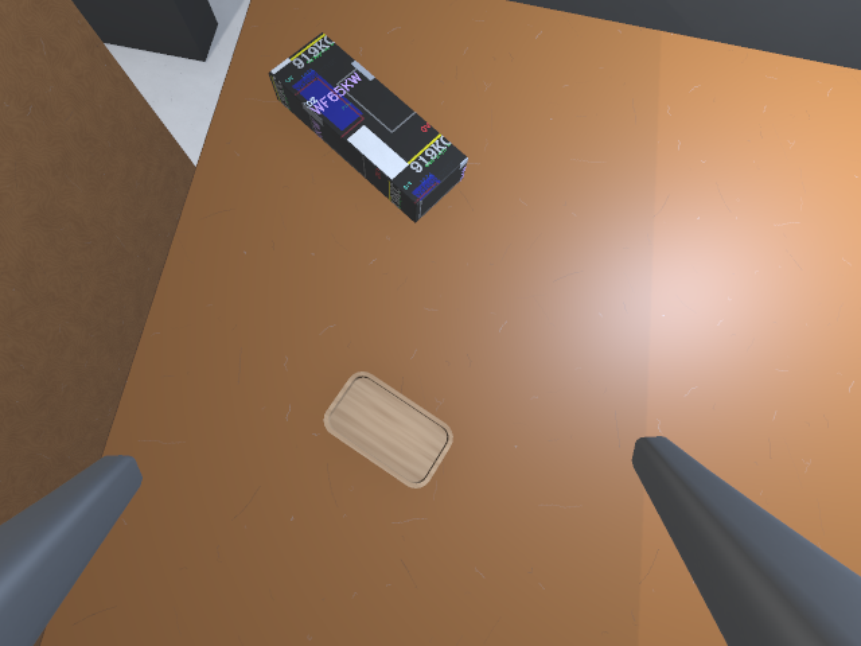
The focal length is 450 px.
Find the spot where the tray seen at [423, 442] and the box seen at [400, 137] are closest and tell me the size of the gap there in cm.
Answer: 14.5
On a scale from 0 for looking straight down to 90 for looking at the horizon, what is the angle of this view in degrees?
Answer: 14
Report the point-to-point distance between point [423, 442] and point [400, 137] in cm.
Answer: 26.2
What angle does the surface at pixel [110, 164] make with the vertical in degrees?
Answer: 0
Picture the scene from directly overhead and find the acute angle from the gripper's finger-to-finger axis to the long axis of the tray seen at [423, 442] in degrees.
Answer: 35
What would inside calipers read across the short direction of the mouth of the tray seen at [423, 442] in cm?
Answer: 4.9
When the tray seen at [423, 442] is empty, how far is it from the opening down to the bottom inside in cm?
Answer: 1.2
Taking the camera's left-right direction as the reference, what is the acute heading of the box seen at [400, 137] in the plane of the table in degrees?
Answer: 43
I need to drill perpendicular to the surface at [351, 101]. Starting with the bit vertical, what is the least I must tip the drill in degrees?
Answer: 0
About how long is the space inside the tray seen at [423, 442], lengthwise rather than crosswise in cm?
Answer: 9.0
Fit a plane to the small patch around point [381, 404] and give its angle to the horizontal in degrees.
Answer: 0
